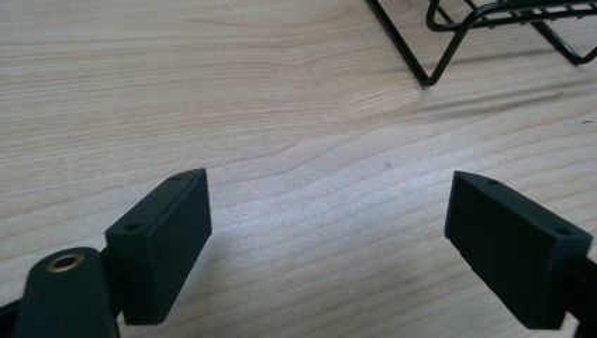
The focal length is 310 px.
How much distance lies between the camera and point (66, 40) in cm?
15.3

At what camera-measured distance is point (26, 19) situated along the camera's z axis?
0.16 m

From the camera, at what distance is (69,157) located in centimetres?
12.1

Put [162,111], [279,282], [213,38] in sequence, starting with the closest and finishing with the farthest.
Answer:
1. [279,282]
2. [162,111]
3. [213,38]

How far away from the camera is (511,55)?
18.3 cm

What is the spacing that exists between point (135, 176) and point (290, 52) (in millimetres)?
100

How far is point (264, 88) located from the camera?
0.493ft

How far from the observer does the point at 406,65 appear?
17.0cm

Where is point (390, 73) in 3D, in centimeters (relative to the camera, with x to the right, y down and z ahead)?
(5.1, -5.1, 16.5)

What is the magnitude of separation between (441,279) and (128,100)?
0.494ft

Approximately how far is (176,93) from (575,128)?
202 millimetres

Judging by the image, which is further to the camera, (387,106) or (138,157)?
(387,106)

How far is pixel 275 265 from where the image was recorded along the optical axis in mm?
108

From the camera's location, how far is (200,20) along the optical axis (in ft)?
0.56

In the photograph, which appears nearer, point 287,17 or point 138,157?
point 138,157

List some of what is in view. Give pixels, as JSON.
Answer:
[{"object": "wire rack", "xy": [456, 37]}]

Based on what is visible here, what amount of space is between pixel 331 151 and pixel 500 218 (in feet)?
0.24

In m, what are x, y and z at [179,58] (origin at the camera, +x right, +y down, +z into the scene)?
(-0.060, -0.056, 0.155)
